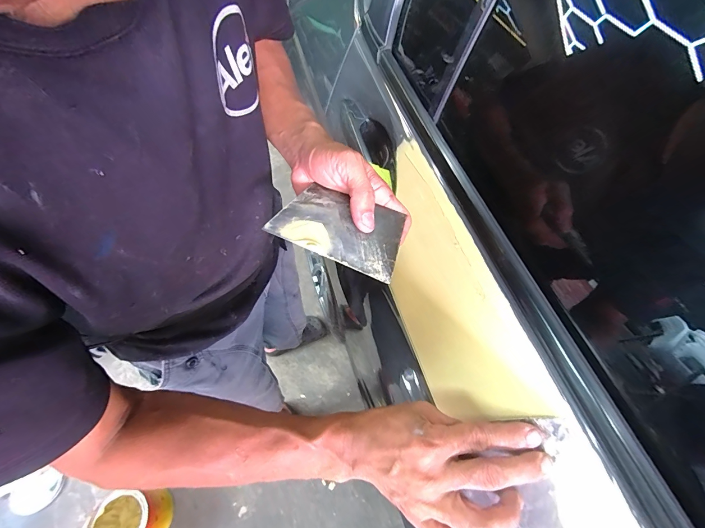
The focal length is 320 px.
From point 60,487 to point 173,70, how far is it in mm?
1490

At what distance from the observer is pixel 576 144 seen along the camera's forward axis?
0.44 meters

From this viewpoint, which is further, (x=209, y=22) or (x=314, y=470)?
(x=314, y=470)

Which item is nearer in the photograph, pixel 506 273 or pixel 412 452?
pixel 412 452

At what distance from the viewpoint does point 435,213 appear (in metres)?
0.39

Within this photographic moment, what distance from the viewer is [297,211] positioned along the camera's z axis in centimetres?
30.1

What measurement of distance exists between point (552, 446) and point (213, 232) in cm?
35.6

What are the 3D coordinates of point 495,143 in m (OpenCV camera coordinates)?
(0.227, -0.192, 0.504)

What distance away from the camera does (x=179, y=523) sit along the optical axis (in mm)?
984

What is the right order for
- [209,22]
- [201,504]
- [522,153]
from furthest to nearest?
[201,504] → [522,153] → [209,22]

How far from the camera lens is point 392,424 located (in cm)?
28.5

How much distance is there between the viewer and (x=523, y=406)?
0.29 metres

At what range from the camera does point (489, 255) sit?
1.078 feet

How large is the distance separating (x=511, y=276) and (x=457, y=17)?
1.780 ft

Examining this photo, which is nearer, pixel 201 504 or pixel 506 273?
pixel 506 273

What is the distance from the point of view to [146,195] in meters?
0.22

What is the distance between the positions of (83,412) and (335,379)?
106.1cm

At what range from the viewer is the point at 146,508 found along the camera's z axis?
34.96 inches

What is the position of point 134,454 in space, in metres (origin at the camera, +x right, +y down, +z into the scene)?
(-0.180, 0.158, 0.263)

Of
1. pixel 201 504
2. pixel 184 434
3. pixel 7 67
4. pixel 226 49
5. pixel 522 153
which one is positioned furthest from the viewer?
pixel 201 504

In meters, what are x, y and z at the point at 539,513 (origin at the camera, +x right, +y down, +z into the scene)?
(0.153, 0.205, 0.260)

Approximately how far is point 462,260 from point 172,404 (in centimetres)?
32.3

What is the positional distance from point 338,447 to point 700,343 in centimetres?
68.6
